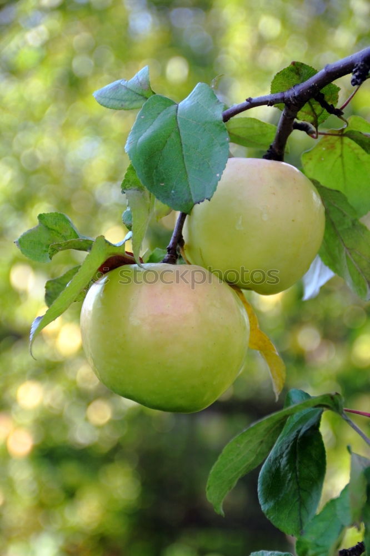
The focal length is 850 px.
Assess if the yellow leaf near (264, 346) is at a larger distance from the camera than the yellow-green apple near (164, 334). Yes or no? Yes.
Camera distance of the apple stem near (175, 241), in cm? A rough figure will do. 39 cm, roughly.
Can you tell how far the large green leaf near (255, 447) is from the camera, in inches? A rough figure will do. The camera is 14 in from the large green leaf near (255, 447).
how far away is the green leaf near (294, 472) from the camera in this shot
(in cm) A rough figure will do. Looks like 36 cm.
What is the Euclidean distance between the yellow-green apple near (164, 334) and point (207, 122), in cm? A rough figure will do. ~9 cm
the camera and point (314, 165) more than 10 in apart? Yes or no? Yes.
